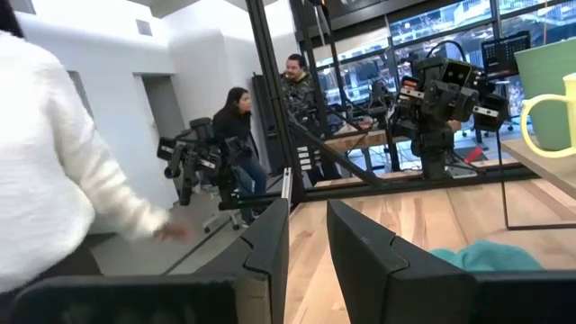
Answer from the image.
<question>In 3D, how far are the fingertips from the yellow mug in millimetres?</question>
<answer>290</answer>
<question>In 3D, how far are the fingertips from the teal cloth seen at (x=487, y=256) in millimetres?</question>
<answer>298</answer>
<question>In 3D, how far are the fingertips from the green cup in millimetres?</question>
<answer>358</answer>
